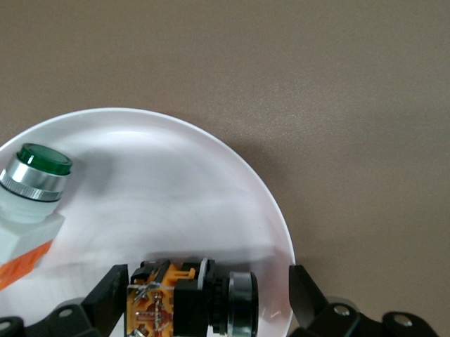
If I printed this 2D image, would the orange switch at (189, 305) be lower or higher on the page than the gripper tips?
Lower
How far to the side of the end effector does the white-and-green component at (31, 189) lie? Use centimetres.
Left 8.0 cm
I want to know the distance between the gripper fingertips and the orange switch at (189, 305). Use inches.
1.3 in
